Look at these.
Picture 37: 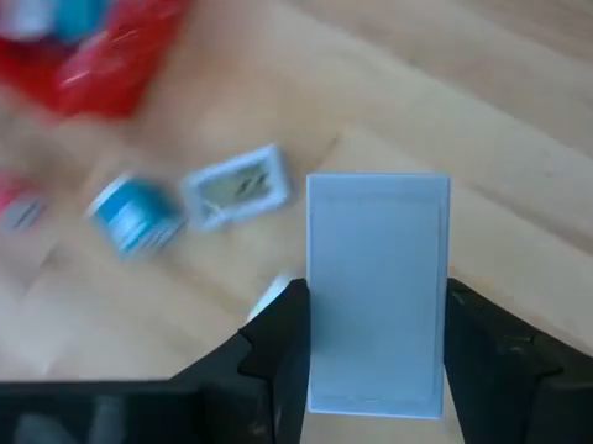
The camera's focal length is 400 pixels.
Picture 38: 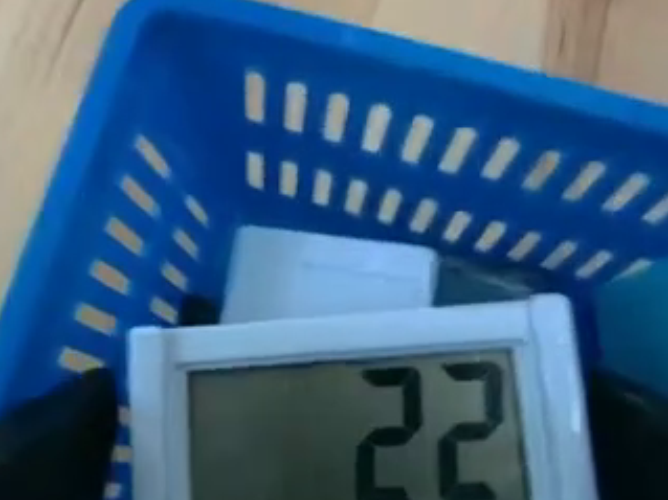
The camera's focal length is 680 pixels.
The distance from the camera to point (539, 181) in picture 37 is 0.210 m.
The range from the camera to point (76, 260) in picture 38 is 0.096 m.
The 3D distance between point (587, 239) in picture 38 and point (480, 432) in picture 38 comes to 0.051 m.
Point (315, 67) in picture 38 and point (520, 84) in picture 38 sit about 0.031 m from each other.
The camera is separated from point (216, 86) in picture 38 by 0.112 m.
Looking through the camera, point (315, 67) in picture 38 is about 0.106 m away.
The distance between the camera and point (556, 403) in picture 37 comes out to 0.051 m.
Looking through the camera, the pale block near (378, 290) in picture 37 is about 0.098 m away.
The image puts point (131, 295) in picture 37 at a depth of 0.287 m.
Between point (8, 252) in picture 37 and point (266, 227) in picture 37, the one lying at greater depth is point (8, 252) in picture 37.
